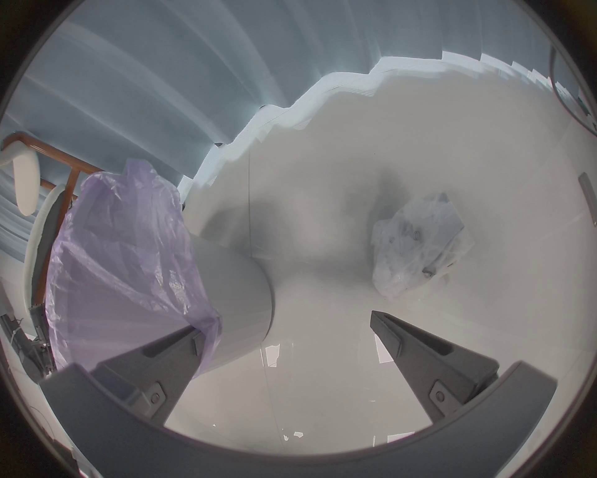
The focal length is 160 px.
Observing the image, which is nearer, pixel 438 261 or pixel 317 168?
pixel 438 261

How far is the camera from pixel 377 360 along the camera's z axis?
0.499ft

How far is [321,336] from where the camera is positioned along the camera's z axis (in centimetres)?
19.2

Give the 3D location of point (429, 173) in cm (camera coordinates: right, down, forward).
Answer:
(18.9, -9.5, 18.1)

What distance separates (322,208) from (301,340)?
0.20 m

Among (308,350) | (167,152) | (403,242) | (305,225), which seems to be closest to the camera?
(403,242)

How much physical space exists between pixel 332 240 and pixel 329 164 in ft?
0.46

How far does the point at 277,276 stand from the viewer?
0.25 m

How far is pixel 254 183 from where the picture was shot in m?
0.34

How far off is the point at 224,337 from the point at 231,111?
0.49m

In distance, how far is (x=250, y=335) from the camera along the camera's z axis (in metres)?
0.19

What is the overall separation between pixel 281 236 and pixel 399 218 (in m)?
0.18

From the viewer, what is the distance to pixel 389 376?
13.8cm

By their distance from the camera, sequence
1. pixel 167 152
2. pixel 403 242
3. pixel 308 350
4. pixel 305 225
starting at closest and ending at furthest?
pixel 403 242 < pixel 308 350 < pixel 305 225 < pixel 167 152

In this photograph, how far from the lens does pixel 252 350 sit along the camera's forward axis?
0.22 m

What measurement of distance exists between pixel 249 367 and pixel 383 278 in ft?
0.84

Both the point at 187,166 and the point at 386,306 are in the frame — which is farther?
the point at 187,166

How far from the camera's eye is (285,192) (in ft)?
0.95

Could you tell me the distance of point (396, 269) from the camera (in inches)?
5.60

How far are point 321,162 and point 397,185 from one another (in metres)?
0.14

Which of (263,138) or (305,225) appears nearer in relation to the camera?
(305,225)

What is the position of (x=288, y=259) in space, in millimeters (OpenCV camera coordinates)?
(-15, 30, 248)

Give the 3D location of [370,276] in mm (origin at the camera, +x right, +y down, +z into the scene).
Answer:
(90, 45, 188)
